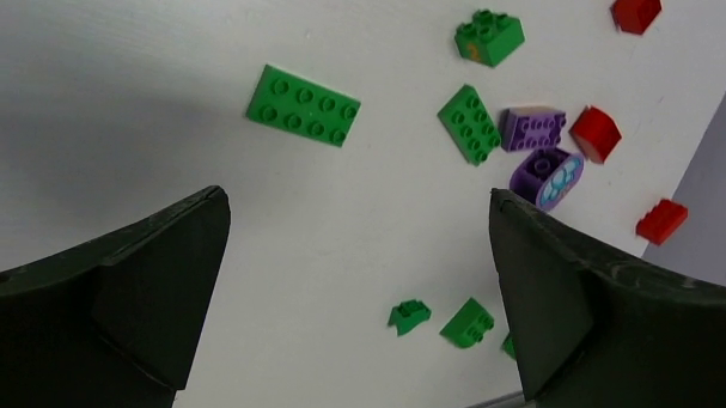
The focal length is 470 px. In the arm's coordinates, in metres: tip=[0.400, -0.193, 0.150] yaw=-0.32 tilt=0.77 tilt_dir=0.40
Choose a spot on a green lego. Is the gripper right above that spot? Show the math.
Green lego: at (291, 104)
Where the gripper would land: (218, 96)
Error right in the picture ≈ 0.037 m
Error up in the picture ≈ -0.010 m
Picture right, in the arm's axes = (cos(yaw), sin(yaw)) = (cos(-0.32), sin(-0.32)) = (0.949, -0.315)
Picture up, in the arm's axes = (-sin(yaw), cos(yaw)) = (0.315, 0.949)
Move = error right × picture right + error up × picture up = 0.037 × (0.949, -0.315) + (-0.010) × (0.315, 0.949) = (0.032, -0.021) m
Goal = tip + move = (0.400, -0.193) + (0.032, -0.021) = (0.432, -0.214) m
Length of the move = √(0.032² + (-0.021)²) = 0.038 m
Lined up (within 0.02 m)? 0.038 ≥ 0.02, so no
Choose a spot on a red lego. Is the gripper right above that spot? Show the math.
Red lego: at (593, 132)
Where the gripper would land: (218, 96)
Error right in the picture ≈ 0.329 m
Error up in the picture ≈ -0.088 m
Picture right, in the arm's axes = (cos(yaw), sin(yaw)) = (cos(-0.32), sin(-0.32)) = (0.949, -0.315)
Picture up, in the arm's axes = (-sin(yaw), cos(yaw)) = (0.315, 0.949)
Move = error right × picture right + error up × picture up = 0.329 × (0.949, -0.315) + (-0.088) × (0.315, 0.949) = (0.285, -0.187) m
Goal = tip + move = (0.400, -0.193) + (0.285, -0.187) = (0.685, -0.380) m
Length of the move = √(0.285² + (-0.187)²) = 0.341 m
Lined up (within 0.02 m)? 0.341 ≥ 0.02, so no
